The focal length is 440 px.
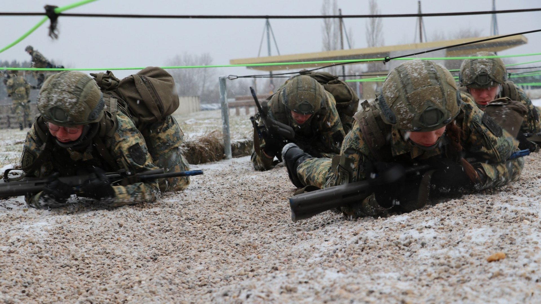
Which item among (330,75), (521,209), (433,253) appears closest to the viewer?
(433,253)

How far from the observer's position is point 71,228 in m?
2.95

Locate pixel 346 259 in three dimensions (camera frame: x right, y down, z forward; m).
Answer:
(0.33, 0.47, 1.95)

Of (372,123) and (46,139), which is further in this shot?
(46,139)

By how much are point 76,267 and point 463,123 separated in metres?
2.42

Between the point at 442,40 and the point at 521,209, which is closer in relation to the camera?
the point at 521,209

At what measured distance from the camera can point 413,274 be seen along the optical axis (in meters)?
1.66

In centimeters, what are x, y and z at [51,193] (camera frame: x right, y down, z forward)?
(-169, 32, 342)

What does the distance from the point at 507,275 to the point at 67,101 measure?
2.91 meters

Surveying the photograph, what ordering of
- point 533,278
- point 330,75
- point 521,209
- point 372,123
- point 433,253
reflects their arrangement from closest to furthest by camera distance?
point 533,278, point 433,253, point 521,209, point 372,123, point 330,75

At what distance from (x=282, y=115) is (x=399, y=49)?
9056mm

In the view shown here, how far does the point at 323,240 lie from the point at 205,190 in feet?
7.85

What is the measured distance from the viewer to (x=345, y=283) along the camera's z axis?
162cm

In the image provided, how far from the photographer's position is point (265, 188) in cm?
445

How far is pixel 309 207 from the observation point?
2.60 meters

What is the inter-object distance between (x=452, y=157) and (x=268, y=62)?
29.5 feet

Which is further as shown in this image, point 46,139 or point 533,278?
point 46,139

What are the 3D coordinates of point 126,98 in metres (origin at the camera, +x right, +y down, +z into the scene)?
(-1.32, -0.49, 4.05)

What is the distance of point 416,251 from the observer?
189 centimetres

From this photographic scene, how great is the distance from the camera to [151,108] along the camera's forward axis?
407 centimetres

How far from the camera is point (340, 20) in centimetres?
1062

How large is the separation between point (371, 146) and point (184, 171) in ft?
7.45

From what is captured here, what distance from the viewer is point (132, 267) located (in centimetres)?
244
